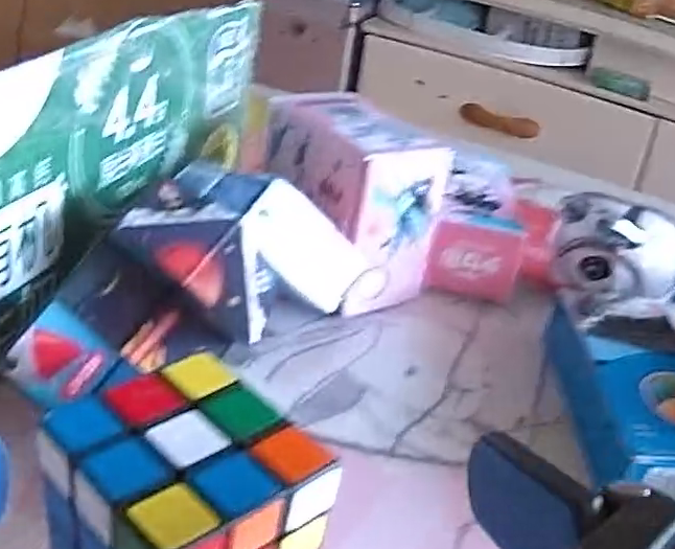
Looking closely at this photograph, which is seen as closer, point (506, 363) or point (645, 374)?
point (645, 374)

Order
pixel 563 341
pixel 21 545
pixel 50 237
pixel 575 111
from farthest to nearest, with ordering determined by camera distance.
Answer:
pixel 575 111 > pixel 563 341 > pixel 50 237 > pixel 21 545

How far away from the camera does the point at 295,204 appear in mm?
238

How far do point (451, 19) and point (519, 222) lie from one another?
3.562 feet

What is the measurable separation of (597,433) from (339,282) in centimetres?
9.9

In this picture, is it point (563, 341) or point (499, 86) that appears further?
point (499, 86)

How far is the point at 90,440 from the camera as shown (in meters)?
0.150

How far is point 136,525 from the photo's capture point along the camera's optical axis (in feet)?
0.447

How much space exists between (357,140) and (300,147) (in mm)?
26

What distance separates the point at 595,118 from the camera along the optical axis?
1200mm

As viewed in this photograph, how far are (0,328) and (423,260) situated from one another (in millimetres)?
160

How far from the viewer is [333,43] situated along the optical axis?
128.1 centimetres

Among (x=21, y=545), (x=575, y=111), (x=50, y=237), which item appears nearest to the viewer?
(x=21, y=545)

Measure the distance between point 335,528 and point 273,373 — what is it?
6.8cm

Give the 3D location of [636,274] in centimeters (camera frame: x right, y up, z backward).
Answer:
(12.0, 0.0, -29.5)

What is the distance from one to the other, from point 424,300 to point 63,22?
0.217 metres

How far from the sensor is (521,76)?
121.3 centimetres

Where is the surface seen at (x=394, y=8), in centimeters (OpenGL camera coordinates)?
(10.5, 45.5, -128.7)

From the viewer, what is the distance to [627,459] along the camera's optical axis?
216mm

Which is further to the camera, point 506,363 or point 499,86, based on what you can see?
point 499,86

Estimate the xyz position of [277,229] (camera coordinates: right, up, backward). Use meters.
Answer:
(-0.018, 0.014, -0.236)

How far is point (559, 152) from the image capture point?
1244 mm

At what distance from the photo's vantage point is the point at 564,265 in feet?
1.011
